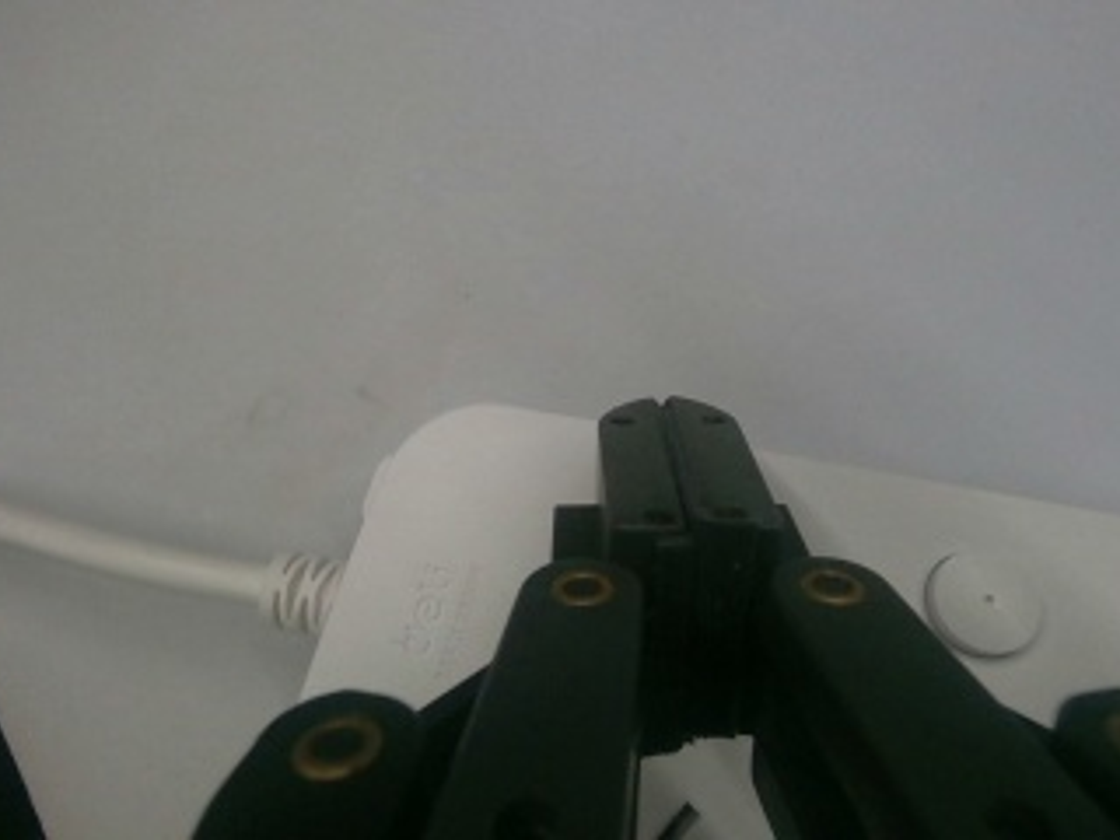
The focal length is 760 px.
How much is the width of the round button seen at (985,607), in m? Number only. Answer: 0.015
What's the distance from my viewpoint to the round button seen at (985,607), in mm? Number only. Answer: 102
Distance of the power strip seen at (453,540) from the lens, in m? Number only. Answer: 0.112
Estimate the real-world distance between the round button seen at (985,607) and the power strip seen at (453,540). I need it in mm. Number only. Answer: 74
